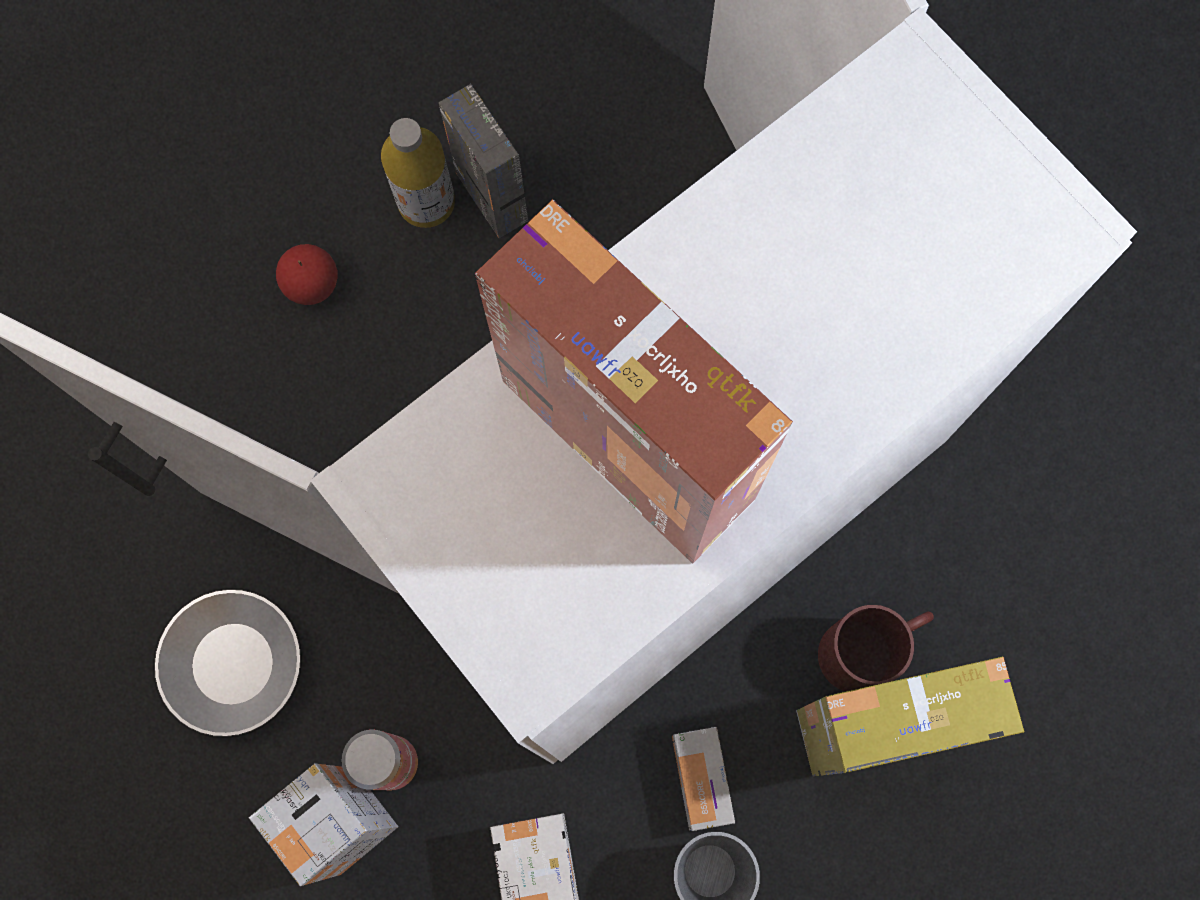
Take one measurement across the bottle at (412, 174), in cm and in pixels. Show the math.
Real span ~ 6.0 cm
Edge pixels: (389, 182), (446, 163)
Span in the image = sqrt((446 - 389)**2 + (182 - 163)**2) = 60 px
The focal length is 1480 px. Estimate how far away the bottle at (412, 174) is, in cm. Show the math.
Depth = focal length * real span / span in the image = 1480 * 6.0 / 60 = 148.0 cm
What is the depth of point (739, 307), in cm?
97.5
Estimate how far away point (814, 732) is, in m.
1.380
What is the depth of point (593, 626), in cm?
92.8
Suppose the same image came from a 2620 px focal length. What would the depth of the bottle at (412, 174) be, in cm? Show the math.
Depth = focal length * real span / span in the image = 2620 * 6.0 / 60 = 262.0 cm
